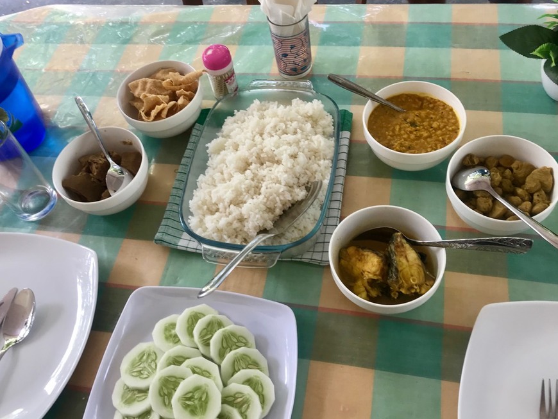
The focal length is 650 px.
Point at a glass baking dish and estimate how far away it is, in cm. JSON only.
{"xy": [201, 160], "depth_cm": 98.9}
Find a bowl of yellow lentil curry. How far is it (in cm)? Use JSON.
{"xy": [415, 126], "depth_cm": 93.9}
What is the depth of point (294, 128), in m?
0.970
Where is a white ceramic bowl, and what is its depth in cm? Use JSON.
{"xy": [400, 223], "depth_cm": 83.7}
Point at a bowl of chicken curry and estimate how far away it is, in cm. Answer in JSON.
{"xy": [386, 260], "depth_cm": 80.7}
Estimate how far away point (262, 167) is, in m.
0.945
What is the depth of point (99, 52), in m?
1.245
